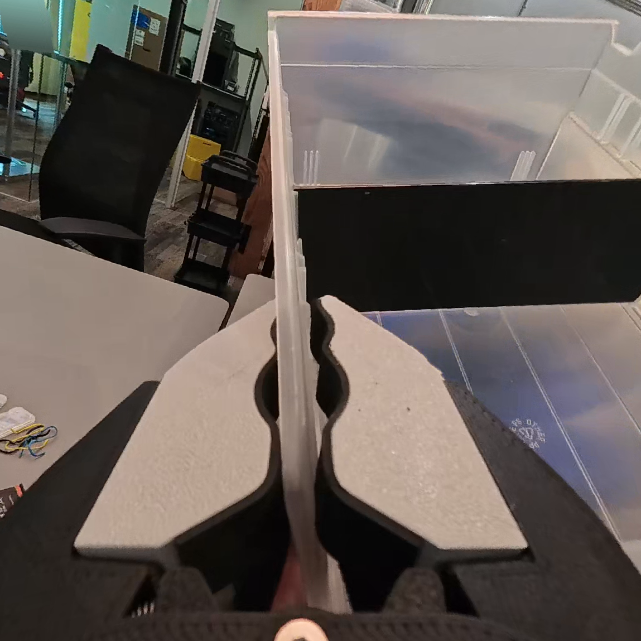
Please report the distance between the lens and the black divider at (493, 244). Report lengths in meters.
I'd say 0.216m.
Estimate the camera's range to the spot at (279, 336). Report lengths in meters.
It's about 0.106m away.
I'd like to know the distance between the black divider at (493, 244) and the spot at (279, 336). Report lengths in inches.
Looks like 5.8in.
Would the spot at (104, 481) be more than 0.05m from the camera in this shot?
Yes.
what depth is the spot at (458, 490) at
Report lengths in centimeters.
It's about 7.0cm away.
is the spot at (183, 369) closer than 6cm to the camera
No.
